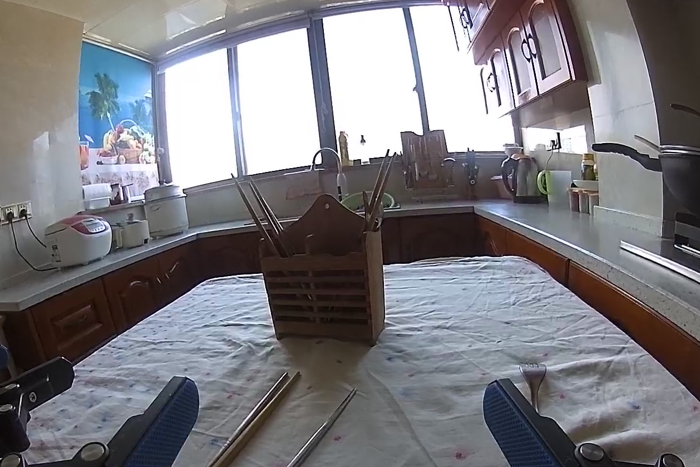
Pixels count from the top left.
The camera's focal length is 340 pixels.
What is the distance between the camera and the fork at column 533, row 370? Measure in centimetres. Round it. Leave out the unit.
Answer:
28
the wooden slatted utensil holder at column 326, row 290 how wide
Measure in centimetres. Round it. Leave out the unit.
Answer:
15
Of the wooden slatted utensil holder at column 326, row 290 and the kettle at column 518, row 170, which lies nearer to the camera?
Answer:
wooden slatted utensil holder
